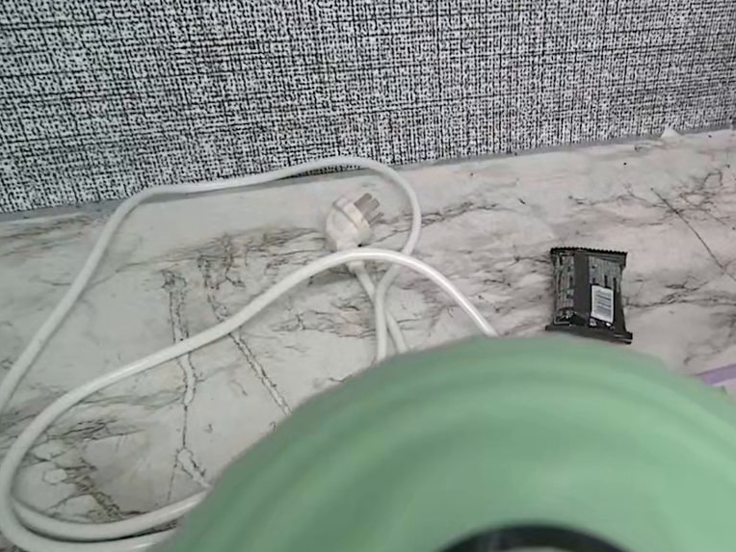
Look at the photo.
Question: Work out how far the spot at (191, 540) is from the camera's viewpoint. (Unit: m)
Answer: 0.064

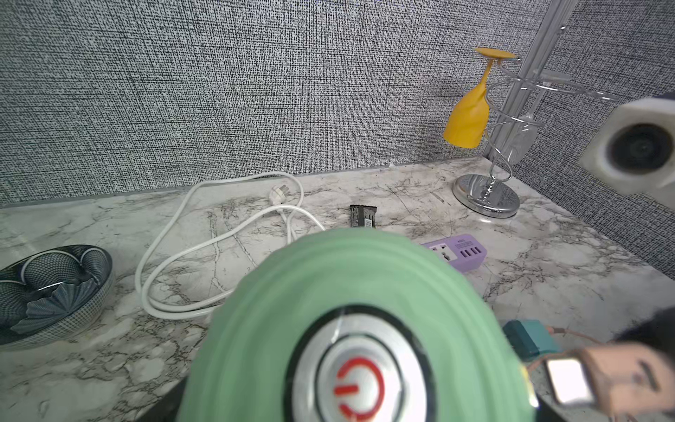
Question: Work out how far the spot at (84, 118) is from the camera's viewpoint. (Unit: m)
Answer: 0.397

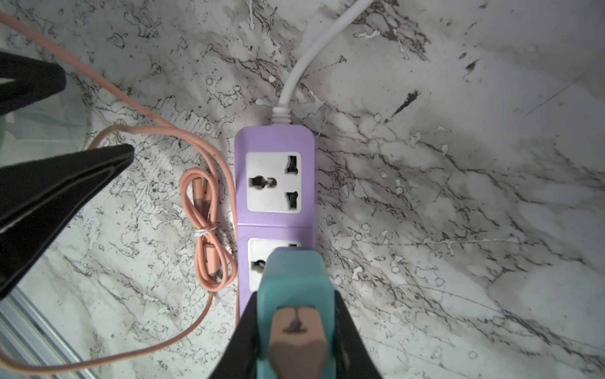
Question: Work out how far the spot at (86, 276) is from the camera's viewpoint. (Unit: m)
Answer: 0.200

